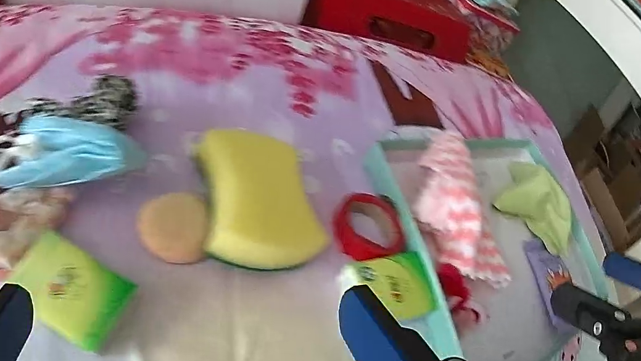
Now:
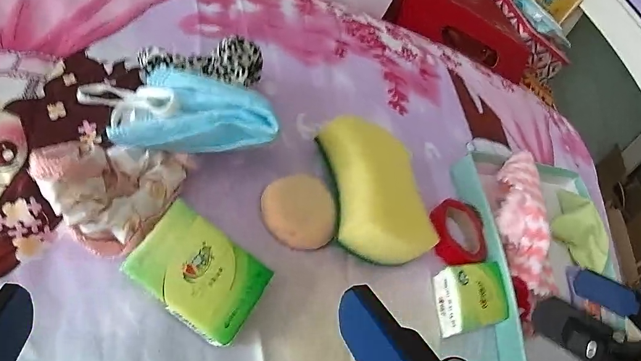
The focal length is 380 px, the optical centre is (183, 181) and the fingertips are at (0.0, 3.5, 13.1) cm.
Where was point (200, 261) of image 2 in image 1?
[65, 281]
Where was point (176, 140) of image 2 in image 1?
[42, 178]
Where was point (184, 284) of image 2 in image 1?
[52, 301]
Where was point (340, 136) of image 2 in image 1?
[211, 151]
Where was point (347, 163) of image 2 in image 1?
[217, 177]
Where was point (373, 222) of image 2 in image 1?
[233, 230]
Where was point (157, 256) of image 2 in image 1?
[30, 279]
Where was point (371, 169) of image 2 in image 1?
[241, 180]
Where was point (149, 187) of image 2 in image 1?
[25, 220]
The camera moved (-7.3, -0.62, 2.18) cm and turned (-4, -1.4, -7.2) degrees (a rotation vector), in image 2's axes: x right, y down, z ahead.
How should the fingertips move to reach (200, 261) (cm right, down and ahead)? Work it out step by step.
In image 1: (65, 281)
Lens distortion: small
With the camera's turn undone = (65, 281) rotated by (4, 1.4, 7.2) degrees = (67, 238)
Shift in x = 67 − 200 = -133 px
Pixels from centre = 67 − 183 = -116 px
Depth = (focal length × move right − pixels from centre × move ahead) / shift = (380 × (-7.3) − (-116) × 2.18) / (-133) = (-2774 − (-252.88)) / (-133) = -2521.12 / (-133) = 19.0 cm
Right of the camera = (x − centre x) × depth / focal length = (200 − 183) × 19.0 / 380 = 0.8 cm
Down from the camera = (y − centre y) × depth / focal length = (261 − 181) × 19.0 / 380 = 4.0 cm
Offset = (right, down, depth) − fingertips = (0.8, 4.0, 19.0) − (0.0, 3.5, 13.1) = (0.8, 0.5, 5.9) cm
If I closed now, would that point be between the fingertips? no
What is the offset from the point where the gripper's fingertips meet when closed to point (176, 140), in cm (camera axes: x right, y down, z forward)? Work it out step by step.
In image 1: (42, 178)
Lens distortion: small
With the camera's turn undone = (42, 178) rotated by (4, 1.4, 7.2) degrees = (55, 135)
Shift in x = 55 − 176 = -121 px
Pixels from centre = 55 − 183 = -128 px
Depth = (focal length × move right − pixels from centre × move ahead) / shift = (380 × (-7.3) − (-128) × 2.18) / (-121) = (-2774 − (-279.04)) / (-121) = -2494.96 / (-121) = 20.6 cm
Right of the camera = (x − centre x) × depth / focal length = (176 − 183) × 20.6 / 380 = -0.4 cm
Down from the camera = (y − centre y) × depth / focal length = (140 − 181) × 20.6 / 380 = -2.2 cm
Offset = (right, down, depth) − fingertips = (-0.4, -2.2, 20.6) − (0.0, 3.5, 13.1) = (-0.4, -5.7, 7.5) cm
If I closed now, would that point be between the fingertips? no
